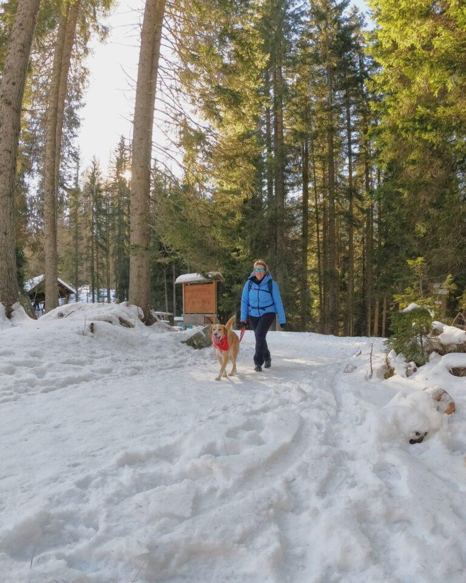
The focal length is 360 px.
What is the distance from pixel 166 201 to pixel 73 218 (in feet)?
113

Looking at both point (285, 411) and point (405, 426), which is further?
point (285, 411)

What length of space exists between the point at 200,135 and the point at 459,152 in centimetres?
555

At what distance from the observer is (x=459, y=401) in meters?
3.41

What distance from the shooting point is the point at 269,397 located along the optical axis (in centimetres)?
418

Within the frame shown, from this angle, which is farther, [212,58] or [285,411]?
[212,58]

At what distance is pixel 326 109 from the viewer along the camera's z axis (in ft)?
62.4

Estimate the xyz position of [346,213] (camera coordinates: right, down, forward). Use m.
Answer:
(5.92, -4.08, 18.59)

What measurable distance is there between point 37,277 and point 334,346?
21206 millimetres

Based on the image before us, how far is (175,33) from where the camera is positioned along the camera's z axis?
8898 millimetres

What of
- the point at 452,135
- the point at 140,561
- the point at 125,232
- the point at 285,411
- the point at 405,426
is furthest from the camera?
the point at 125,232

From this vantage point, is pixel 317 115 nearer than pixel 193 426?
No

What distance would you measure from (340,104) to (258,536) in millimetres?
21568

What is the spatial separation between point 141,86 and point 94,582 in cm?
968

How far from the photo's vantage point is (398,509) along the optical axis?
82.0 inches

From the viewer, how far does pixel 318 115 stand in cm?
1991

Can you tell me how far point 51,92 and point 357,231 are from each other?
1805 centimetres

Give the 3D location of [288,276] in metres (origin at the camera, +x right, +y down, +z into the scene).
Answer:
(2.83, -0.76, 18.16)

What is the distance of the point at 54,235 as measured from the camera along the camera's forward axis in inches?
480

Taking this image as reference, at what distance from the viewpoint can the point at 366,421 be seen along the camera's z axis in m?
3.23

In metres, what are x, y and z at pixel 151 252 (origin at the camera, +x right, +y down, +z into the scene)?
(-1.99, -0.95, 8.73)

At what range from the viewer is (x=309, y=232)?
23250 millimetres

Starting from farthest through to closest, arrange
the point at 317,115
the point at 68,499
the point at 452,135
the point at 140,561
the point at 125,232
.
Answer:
1. the point at 125,232
2. the point at 317,115
3. the point at 452,135
4. the point at 68,499
5. the point at 140,561
